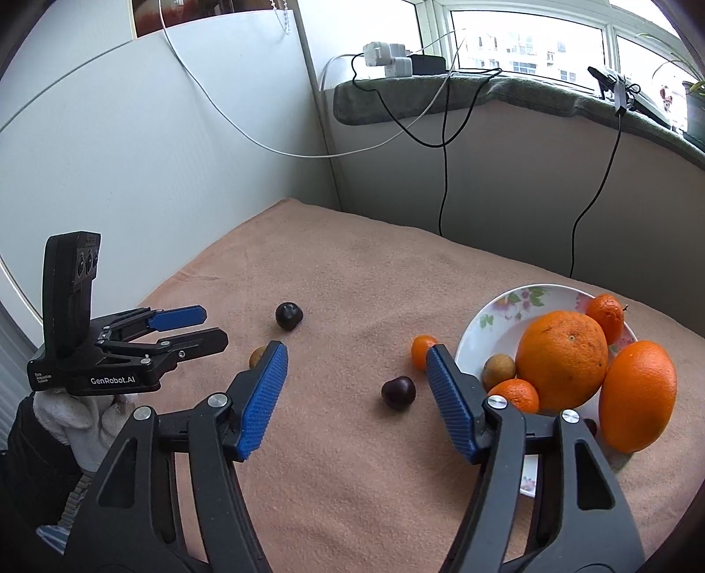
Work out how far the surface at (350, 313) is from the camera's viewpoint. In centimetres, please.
About 26.6cm.
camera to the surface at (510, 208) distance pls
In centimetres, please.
About 36.2cm.
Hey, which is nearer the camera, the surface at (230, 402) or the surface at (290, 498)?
The surface at (230, 402).
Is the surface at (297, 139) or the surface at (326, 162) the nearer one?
The surface at (297, 139).
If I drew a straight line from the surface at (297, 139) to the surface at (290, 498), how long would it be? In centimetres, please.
About 54.4cm.
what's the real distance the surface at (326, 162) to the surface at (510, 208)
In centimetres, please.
About 38.5cm.
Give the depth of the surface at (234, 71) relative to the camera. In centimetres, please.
About 31.3cm.
